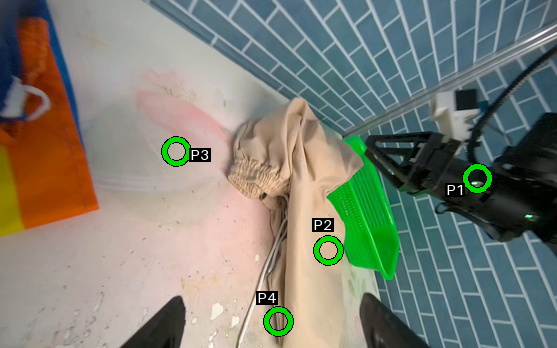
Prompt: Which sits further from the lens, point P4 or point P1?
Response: Point P4.

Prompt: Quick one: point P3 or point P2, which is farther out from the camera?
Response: Point P2.

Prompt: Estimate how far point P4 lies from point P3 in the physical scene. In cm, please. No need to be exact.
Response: About 31 cm.

